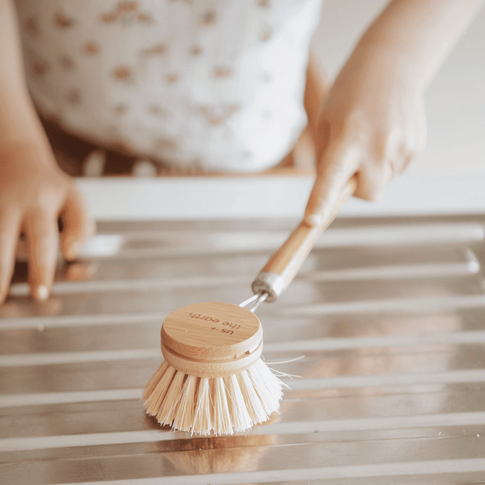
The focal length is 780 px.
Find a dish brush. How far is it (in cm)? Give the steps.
Position in the image: (225, 351)
Edge pixels: (175, 429), (351, 179)
Apparent size = sqrt((351 - 175)^2 + (429 - 179)^2) = 306 px
Actual size ≈ 16.3 cm
Distance = focal length * actual size / apparent size = 780 * 16.3 / 306 = 41.5 cm
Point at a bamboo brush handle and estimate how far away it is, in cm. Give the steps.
Position in the image: (296, 251)
Edge pixels: (256, 293), (356, 179)
Apparent size = sqrt((356 - 256)^2 + (293 - 179)^2) = 152 px
Actual size ≈ 8.8 cm
Distance = focal length * actual size / apparent size = 780 * 8.8 / 152 = 45.2 cm
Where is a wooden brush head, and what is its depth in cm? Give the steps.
Position in the image: (211, 339)
Edge pixels: (162, 339), (262, 338)
Apparent size = sqrt((262 - 162)^2 + (339 - 338)^2) = 100 px
Actual size ≈ 5.2 cm
Distance = focal length * actual size / apparent size = 780 * 5.2 / 100 = 40.6 cm
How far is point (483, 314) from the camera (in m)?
0.51
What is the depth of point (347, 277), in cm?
55.3
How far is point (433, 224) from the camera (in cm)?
61.8
